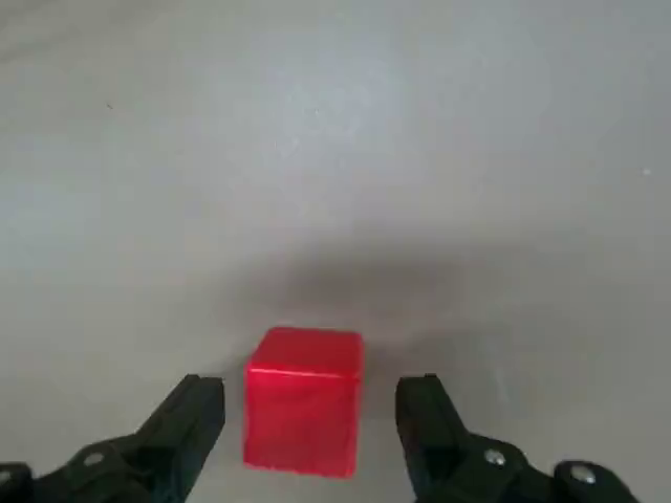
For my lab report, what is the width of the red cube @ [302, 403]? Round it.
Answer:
Around 5 cm
